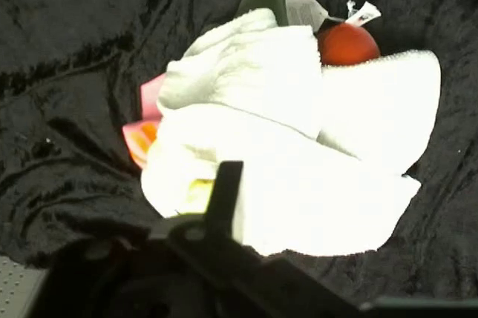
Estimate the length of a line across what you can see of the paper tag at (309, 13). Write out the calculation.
Actual size ≈ 3.9 cm
Opposite edges: (286, 7), (326, 18)
Apparent size = sqrt((326 - 286)^2 + (18 - 7)^2) = 41 px
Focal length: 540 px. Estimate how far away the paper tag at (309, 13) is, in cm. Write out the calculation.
Depth = focal length * actual size / apparent size = 540 * 3.9 / 41 = 51.4 cm
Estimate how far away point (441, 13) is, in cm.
50.9
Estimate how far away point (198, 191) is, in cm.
46.8
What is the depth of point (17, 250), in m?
0.663
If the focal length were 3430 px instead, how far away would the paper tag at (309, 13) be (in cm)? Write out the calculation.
Depth = focal length * actual size / apparent size = 3430 * 3.9 / 41 = 326.3 cm
